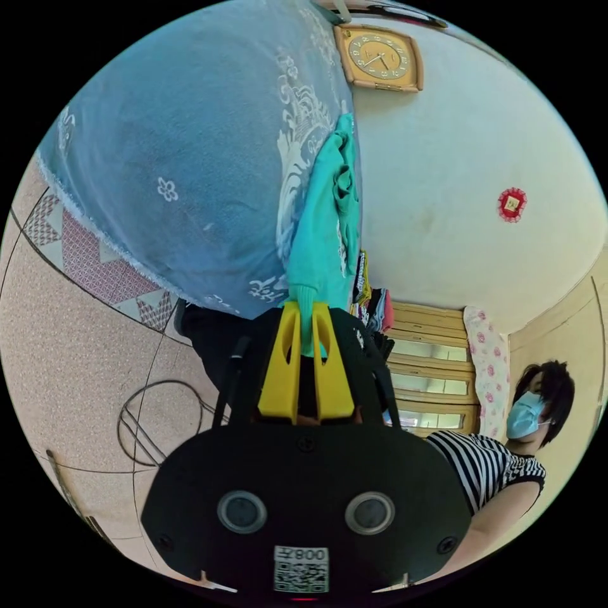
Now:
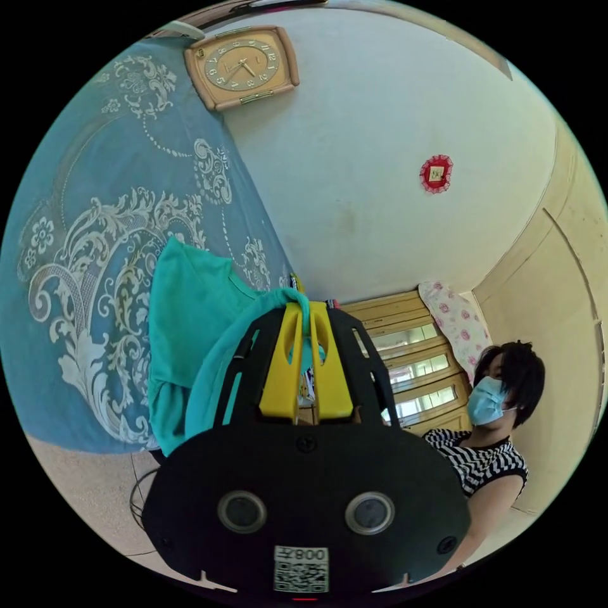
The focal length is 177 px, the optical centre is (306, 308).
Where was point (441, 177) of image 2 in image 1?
[515, 208]
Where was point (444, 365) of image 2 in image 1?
[463, 392]
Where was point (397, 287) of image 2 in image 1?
[445, 301]
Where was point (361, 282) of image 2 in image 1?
[416, 283]
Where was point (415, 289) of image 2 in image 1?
[461, 309]
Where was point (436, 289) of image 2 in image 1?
[479, 317]
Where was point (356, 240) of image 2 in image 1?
[427, 241]
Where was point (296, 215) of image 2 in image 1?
[384, 198]
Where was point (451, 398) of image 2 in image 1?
[457, 426]
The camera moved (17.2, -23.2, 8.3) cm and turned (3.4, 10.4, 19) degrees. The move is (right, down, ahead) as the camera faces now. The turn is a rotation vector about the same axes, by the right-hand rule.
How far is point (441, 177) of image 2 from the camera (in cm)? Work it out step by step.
In image 1: (515, 208)
Lens distortion: too large to triangulate
Depth ~ 88.0 cm
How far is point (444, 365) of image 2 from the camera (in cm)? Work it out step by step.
In image 1: (463, 392)
Lens distortion: too large to triangulate
Depth ~ 186.9 cm
